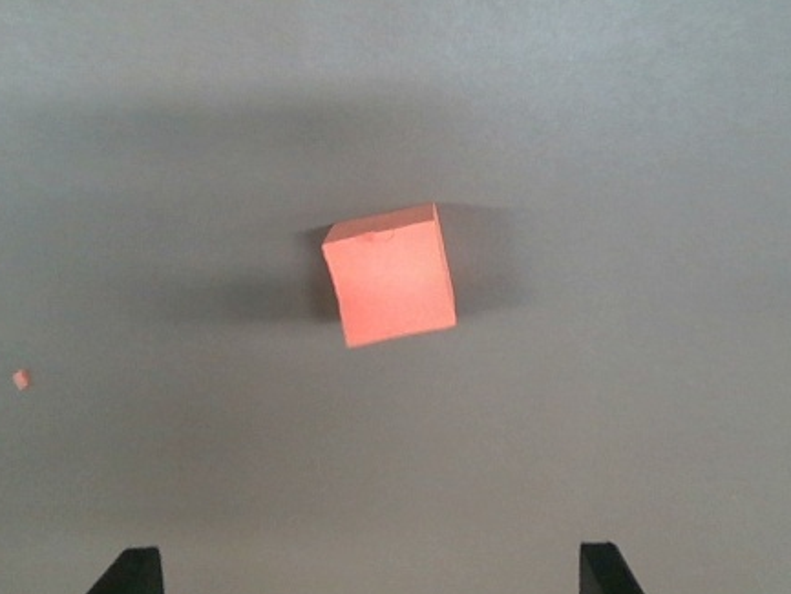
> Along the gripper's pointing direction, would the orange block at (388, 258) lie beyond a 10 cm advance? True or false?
true
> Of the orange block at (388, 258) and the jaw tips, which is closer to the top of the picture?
the orange block at (388, 258)
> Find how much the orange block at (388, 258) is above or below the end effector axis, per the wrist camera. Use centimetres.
up: 6 cm
